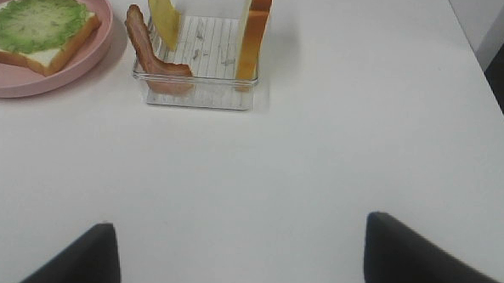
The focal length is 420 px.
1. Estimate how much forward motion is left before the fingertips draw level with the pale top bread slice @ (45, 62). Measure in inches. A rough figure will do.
15
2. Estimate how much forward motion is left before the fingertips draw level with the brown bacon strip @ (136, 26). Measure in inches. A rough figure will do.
14
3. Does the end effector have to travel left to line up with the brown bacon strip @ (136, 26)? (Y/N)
Y.
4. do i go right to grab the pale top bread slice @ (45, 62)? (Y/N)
N.
